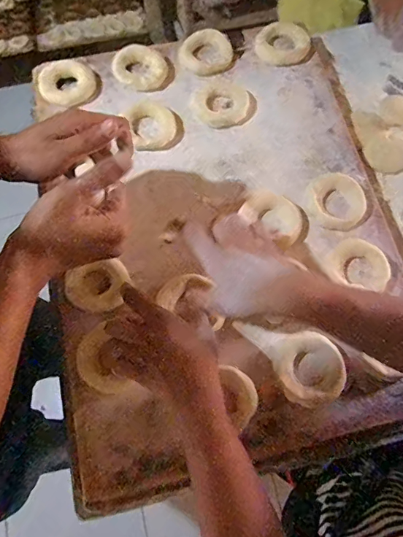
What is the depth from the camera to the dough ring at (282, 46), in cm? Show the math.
Opposite edges: (253, 44), (311, 44)
Real span across the view ≈ 9.0 cm
Apparent span = 311 - 253 = 58 px
Focal length ≈ 430 px
Depth = focal length · real span / apparent span = 430 · 9.0 / 58 = 66.7 cm
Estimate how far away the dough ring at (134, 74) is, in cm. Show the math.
Opposite edges: (111, 68), (169, 68)
Real span across the view ≈ 8.7 cm
Apparent span = 169 - 111 = 58 px
Depth = focal length · real span / apparent span = 430 · 8.7 / 58 = 64.5 cm
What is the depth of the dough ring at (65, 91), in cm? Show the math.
Opposite edges: (34, 83), (99, 83)
Real span across the view ≈ 9.4 cm
Apparent span = 99 - 34 = 65 px
Depth = focal length · real span / apparent span = 430 · 9.4 / 65 = 62.2 cm
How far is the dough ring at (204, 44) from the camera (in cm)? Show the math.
Opposite edges: (177, 52), (233, 52)
Real span across the view ≈ 8.6 cm
Apparent span = 233 - 177 = 56 px
Depth = focal length · real span / apparent span = 430 · 8.6 / 56 = 66.0 cm
